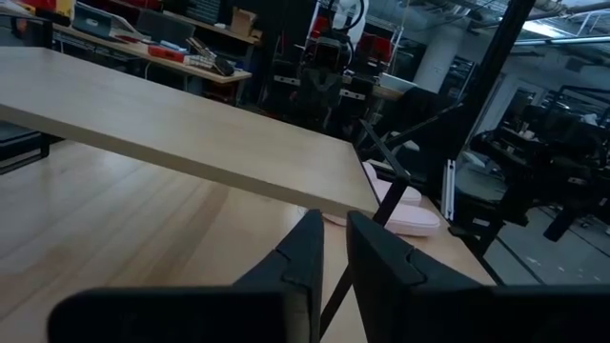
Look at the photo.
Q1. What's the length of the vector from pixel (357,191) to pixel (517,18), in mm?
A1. 694 mm

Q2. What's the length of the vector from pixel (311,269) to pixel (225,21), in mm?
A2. 5613 mm

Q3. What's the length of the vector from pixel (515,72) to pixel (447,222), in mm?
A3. 4450 mm

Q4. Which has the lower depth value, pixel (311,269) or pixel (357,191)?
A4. Pixel (311,269)

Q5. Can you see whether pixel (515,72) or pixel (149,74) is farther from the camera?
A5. Pixel (515,72)

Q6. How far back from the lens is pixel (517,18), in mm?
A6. 677 mm

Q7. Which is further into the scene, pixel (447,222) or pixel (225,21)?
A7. Pixel (225,21)

